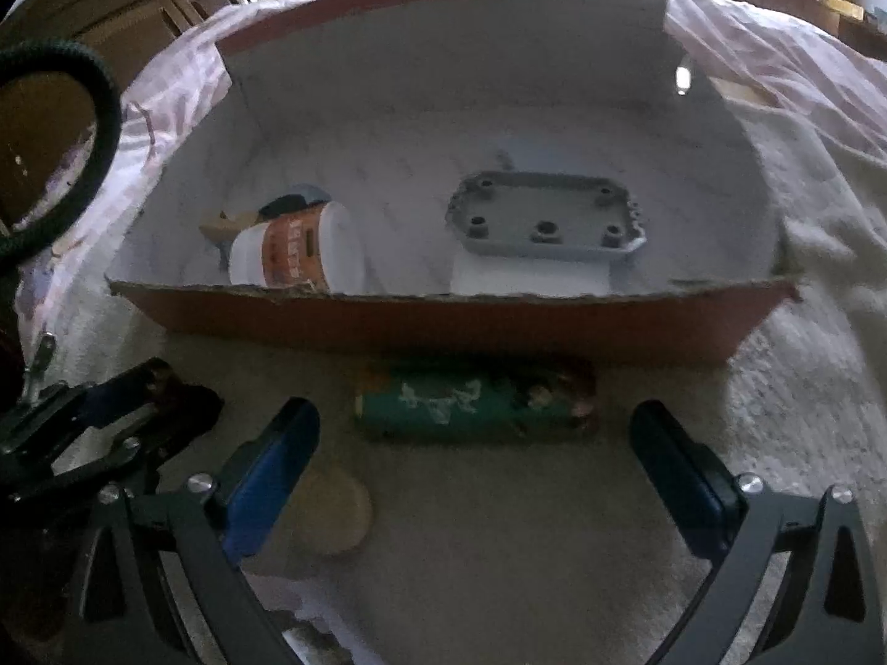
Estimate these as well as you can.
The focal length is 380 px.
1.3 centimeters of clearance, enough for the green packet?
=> No
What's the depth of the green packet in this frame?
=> 11.5 centimeters
